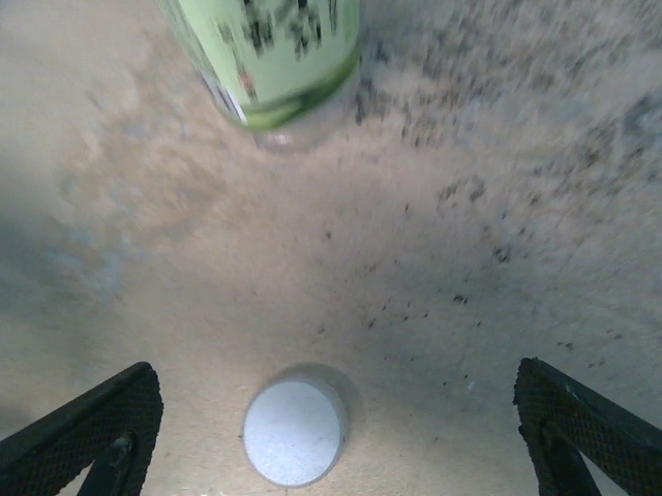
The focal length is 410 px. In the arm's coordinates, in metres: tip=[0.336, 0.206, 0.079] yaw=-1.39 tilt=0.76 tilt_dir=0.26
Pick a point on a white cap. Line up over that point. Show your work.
White cap: pixel (295, 432)
Going straight down, the gripper lands at: (351, 373)
Error right in the picture ≈ -0.020 m
Error up in the picture ≈ -0.021 m
Picture right, in the arm's axes = (cos(yaw), sin(yaw)) = (cos(-1.39), sin(-1.39)) = (0.180, -0.984)
Picture up, in the arm's axes = (-sin(yaw), cos(yaw)) = (0.984, 0.180)
Move = error right × picture right + error up × picture up = -0.020 × (0.180, -0.984) + (-0.021) × (0.984, 0.180) = (-0.024, 0.016) m
Goal = tip + move = (0.336, 0.206) + (-0.024, 0.016) = (0.312, 0.222) m
Distance to move = √((-0.024)² + 0.016²) = 0.029 m
Already lined up (within 0.02 m)? 0.029 ≥ 0.02, so no
